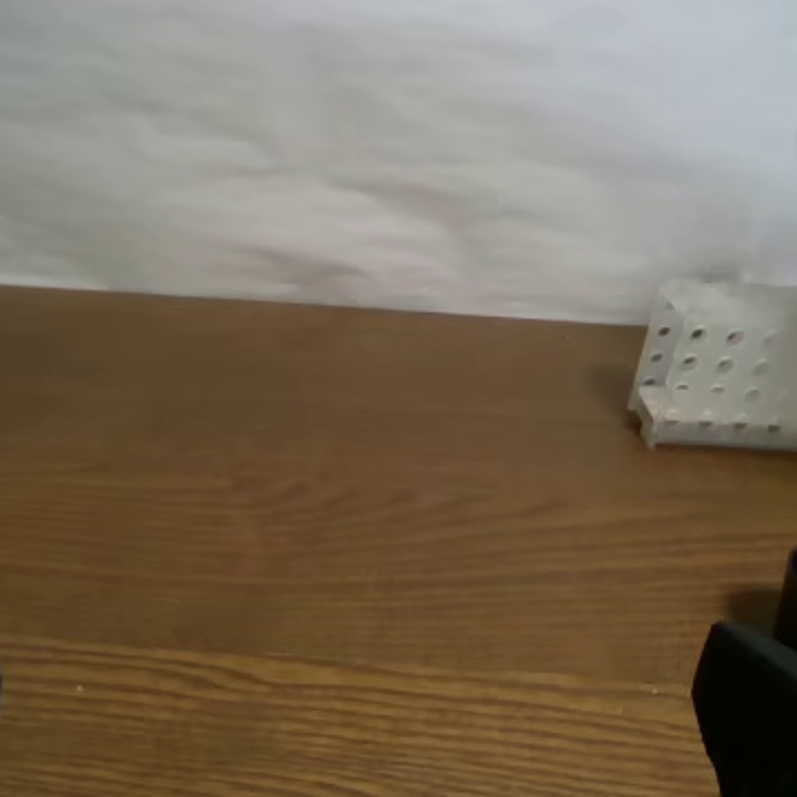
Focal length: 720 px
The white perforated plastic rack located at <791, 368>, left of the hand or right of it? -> Right.
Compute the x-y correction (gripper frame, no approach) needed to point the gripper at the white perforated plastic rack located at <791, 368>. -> Right: 254 millimetres and down: 104 millimetres.
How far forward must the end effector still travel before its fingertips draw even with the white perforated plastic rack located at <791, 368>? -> 346 millimetres.
